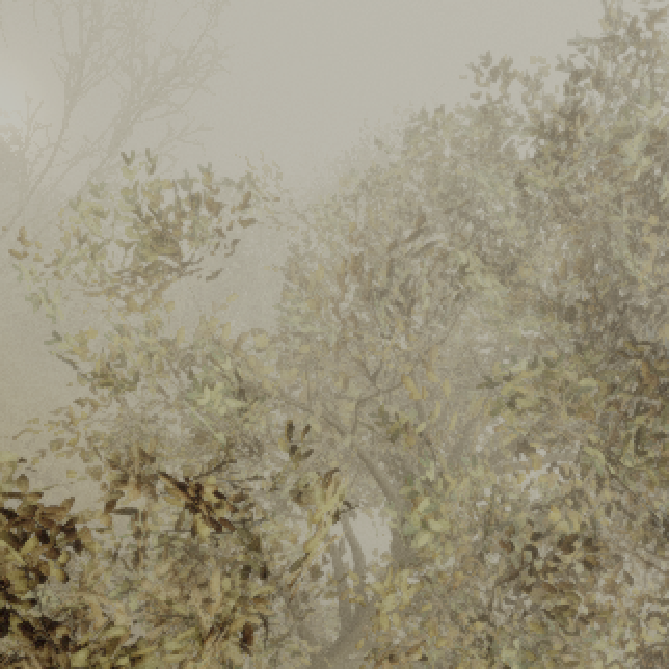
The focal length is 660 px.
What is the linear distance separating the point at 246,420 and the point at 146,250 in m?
2.05

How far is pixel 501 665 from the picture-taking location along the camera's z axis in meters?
3.70

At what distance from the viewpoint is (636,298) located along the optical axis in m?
7.70

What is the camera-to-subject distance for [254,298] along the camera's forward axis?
74.2ft

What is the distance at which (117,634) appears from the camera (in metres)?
3.52

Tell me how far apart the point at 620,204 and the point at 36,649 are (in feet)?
17.6

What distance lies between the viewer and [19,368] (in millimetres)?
19418

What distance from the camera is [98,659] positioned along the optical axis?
386 centimetres

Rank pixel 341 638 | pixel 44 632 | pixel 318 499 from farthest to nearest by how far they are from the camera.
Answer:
pixel 341 638 → pixel 44 632 → pixel 318 499

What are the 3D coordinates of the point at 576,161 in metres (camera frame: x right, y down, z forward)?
(1.90, -1.32, 5.10)

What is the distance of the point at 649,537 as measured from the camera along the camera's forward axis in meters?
3.77

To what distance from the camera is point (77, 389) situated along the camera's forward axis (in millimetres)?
20905

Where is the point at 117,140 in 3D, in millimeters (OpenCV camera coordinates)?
(-4958, -4463, 17618)

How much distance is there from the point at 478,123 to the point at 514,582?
4805mm

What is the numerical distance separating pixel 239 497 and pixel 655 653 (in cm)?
392

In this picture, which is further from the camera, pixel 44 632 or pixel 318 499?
pixel 44 632

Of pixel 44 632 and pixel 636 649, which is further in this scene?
pixel 636 649

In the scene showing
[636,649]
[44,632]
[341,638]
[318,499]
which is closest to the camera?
[318,499]

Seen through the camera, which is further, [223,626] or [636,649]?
[636,649]
